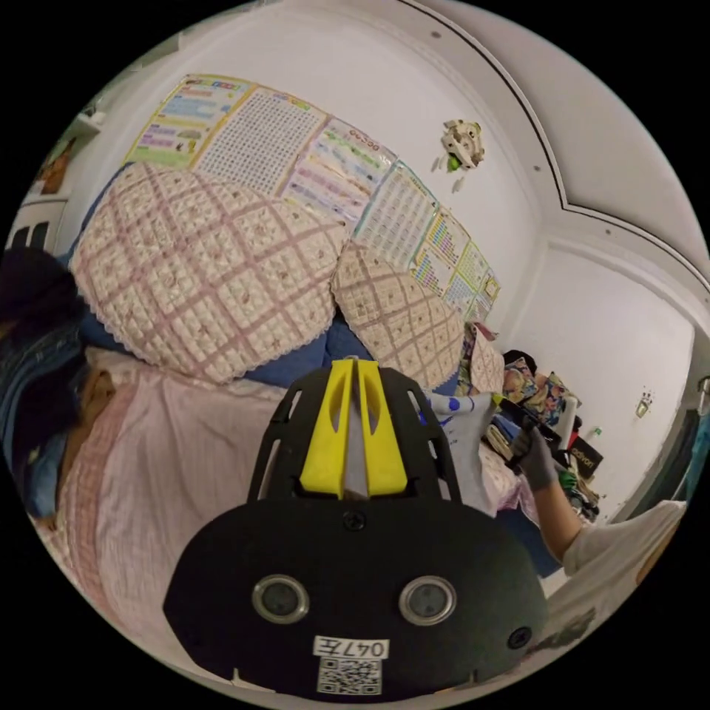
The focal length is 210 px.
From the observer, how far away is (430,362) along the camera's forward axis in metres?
1.258

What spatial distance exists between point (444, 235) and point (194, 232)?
5.873ft

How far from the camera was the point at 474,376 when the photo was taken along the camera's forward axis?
169.7 cm

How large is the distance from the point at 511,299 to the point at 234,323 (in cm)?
345.3

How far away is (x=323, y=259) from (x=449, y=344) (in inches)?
40.93

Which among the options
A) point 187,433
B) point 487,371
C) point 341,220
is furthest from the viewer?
point 487,371

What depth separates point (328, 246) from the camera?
81.3 cm

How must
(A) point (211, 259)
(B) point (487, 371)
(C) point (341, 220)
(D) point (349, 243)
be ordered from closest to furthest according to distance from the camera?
1. (A) point (211, 259)
2. (D) point (349, 243)
3. (C) point (341, 220)
4. (B) point (487, 371)

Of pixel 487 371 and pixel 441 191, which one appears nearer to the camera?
pixel 441 191

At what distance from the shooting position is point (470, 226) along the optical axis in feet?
5.193

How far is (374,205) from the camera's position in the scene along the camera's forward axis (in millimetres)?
1159

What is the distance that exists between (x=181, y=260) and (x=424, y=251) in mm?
1636

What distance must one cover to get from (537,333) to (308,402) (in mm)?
3550

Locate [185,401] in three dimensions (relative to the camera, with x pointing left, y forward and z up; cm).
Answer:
(50.8, 48.2, -12.0)

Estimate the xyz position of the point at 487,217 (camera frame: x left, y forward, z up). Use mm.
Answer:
(-1367, 1604, 1489)

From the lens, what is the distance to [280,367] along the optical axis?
76.1 centimetres

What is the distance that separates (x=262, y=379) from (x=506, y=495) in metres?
1.511

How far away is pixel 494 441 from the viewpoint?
1213mm

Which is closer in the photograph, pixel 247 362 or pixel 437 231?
pixel 247 362

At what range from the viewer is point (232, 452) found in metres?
0.448

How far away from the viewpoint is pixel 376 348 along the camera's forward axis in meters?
1.006

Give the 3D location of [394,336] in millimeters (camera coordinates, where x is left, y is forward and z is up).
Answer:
(-196, 1066, 127)
